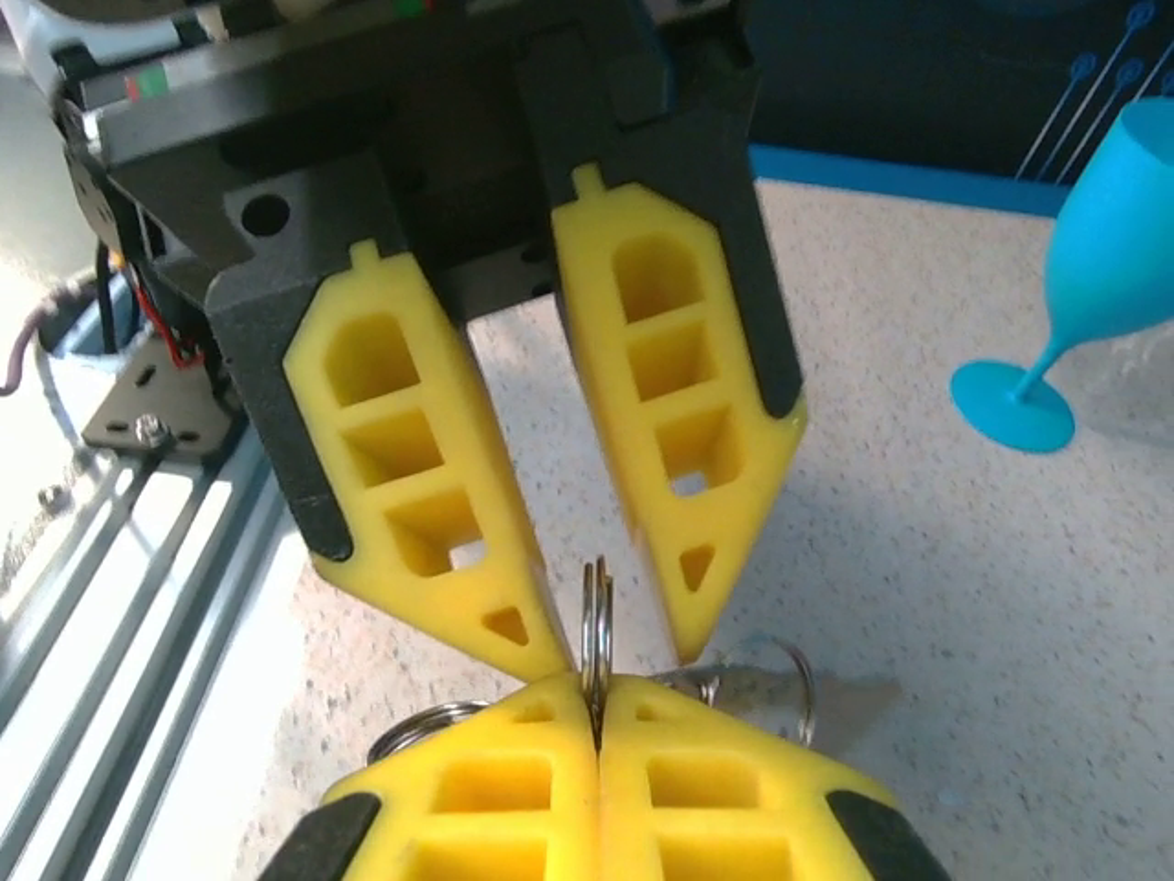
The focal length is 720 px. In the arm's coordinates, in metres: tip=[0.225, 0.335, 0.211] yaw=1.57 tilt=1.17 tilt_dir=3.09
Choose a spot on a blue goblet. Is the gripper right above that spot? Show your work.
Blue goblet: pixel (1085, 274)
Where the gripper would land: below the picture
Gap right in the picture ~ 0.243 m
Gap up in the picture ~ 0.245 m
Picture right, in the arm's axes = (cos(yaw), sin(yaw)) = (cos(1.57), sin(1.57)) = (0.001, 1.000)
Picture up, in the arm's axes = (-sin(yaw), cos(yaw)) = (-1.000, 0.001)
Move = gap right * picture right + gap up * picture up = 0.243 * (0.001, 1.000) + 0.245 * (-1.000, 0.001) = (-0.245, 0.243) m
New position = tip + move = (0.225, 0.335) + (-0.245, 0.243) = (-0.020, 0.578) m
Distance to move = sqrt((-0.245)**2 + 0.243**2) = 0.345 m
Lined up (within 0.02 m)? 0.345 >= 0.02, so no
